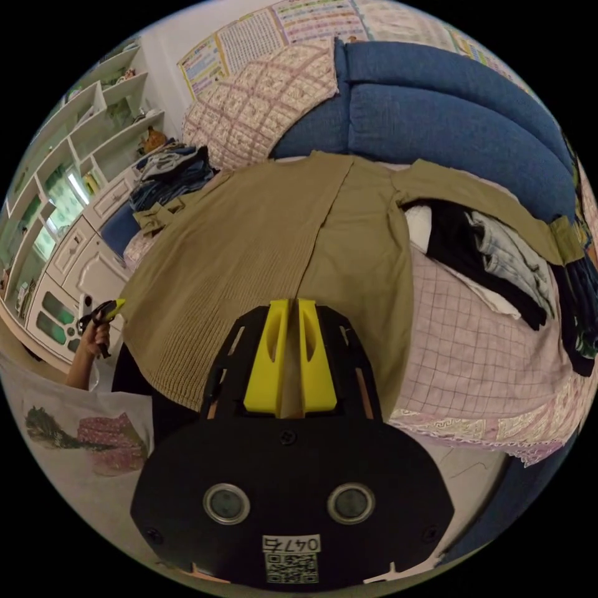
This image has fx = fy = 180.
> Roughly how far is the point at (273, 283) from the point at (428, 331) in the actual scene?
14.7 inches.
> Estimate the camera's range to the point at (315, 270).
16.4 inches.
> So is the point at (428, 331) further from the camera than 8 inches, would you say? Return a boolean.
True
